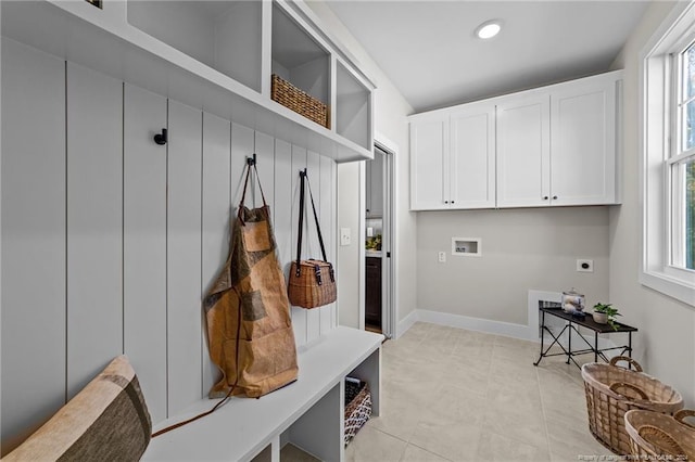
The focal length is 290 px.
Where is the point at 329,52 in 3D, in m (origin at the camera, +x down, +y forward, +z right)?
(-0.80, 1.30, -0.08)

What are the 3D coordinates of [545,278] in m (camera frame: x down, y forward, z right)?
(0.46, 2.80, 1.91)

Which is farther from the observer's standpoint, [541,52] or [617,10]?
[541,52]

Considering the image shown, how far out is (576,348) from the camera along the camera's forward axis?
267 cm

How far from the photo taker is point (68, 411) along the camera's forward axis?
63 cm

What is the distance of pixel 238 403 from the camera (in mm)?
1011

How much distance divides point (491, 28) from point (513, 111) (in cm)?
91

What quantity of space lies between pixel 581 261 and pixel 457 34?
7.35 ft

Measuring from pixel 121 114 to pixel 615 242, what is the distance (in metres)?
3.31

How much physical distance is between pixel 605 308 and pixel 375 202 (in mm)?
2194

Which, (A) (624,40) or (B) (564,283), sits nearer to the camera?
(A) (624,40)

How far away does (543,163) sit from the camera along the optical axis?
8.53 feet

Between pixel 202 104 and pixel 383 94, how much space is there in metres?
2.03

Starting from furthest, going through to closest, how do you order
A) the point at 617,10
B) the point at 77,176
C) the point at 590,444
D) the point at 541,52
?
1. the point at 541,52
2. the point at 617,10
3. the point at 590,444
4. the point at 77,176

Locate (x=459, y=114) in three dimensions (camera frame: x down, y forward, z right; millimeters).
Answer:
(-1184, 2947, 1140)

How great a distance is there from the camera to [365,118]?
5.35ft

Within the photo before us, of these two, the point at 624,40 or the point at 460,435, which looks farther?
the point at 624,40

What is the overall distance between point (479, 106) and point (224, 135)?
263cm

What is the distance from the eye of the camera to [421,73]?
2635 millimetres

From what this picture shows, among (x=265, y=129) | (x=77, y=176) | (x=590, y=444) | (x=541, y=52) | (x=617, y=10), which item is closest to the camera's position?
(x=77, y=176)

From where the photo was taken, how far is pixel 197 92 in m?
0.86

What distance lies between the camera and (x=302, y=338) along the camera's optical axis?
148cm

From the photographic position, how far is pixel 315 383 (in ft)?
3.77
